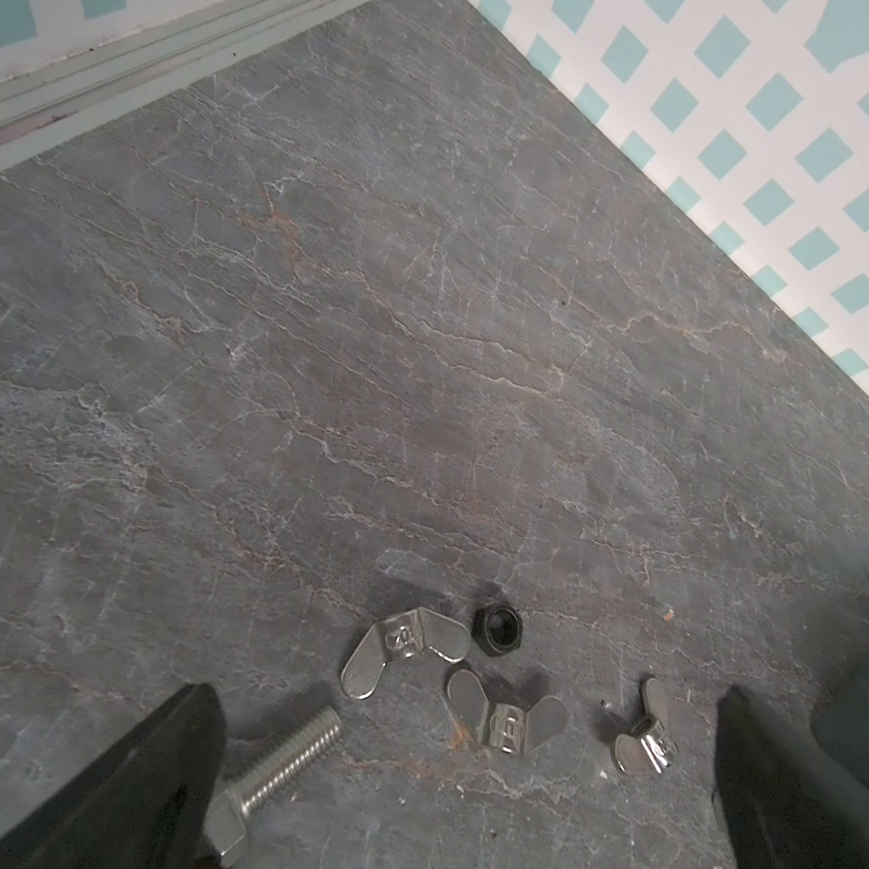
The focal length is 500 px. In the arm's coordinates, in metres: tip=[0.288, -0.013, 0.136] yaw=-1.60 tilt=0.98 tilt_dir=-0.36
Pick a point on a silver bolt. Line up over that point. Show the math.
Silver bolt: at (279, 756)
Where the gripper would land: (317, 702)
Gap right in the image: about -0.014 m
Gap up in the image: about -0.015 m
Image right, in the arm's axes = (cos(yaw), sin(yaw)) = (cos(-1.60), sin(-1.60)) = (-0.029, -1.000)
Image up, in the arm's axes = (-sin(yaw), cos(yaw)) = (1.000, -0.029)
Move = gap right * image right + gap up * image up = -0.014 * (-0.029, -1.000) + (-0.015) * (1.000, -0.029) = (-0.015, 0.014) m
Goal = tip + move = (0.288, -0.013) + (-0.015, 0.014) = (0.273, 0.001) m
Length of the move = sqrt((-0.015)^2 + 0.014^2) = 0.021 m
Lined up already (within 0.02 m)? 0.021 >= 0.02, so no
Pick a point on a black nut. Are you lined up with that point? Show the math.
Black nut: at (497, 626)
Where the gripper would land: (317, 702)
Gap right in the image: about 0.081 m
Gap up in the image: about 0.028 m
Image right, in the arm's axes = (cos(yaw), sin(yaw)) = (cos(-1.60), sin(-1.60)) = (-0.029, -1.000)
Image up, in the arm's axes = (-sin(yaw), cos(yaw)) = (1.000, -0.029)
Move = gap right * image right + gap up * image up = 0.081 * (-0.029, -1.000) + 0.028 * (1.000, -0.029) = (0.026, -0.082) m
Goal = tip + move = (0.288, -0.013) + (0.026, -0.082) = (0.314, -0.095) m
Length of the move = sqrt(0.026^2 + (-0.082)^2) = 0.086 m
Lined up (within 0.02 m)? 0.086 >= 0.02, so no
